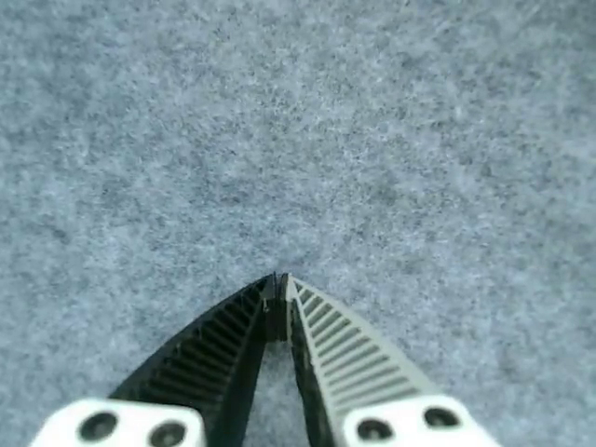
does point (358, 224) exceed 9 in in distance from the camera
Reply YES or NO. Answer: NO
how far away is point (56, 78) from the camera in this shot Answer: about 4.3 in
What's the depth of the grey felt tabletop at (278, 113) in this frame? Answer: about 4.6 in
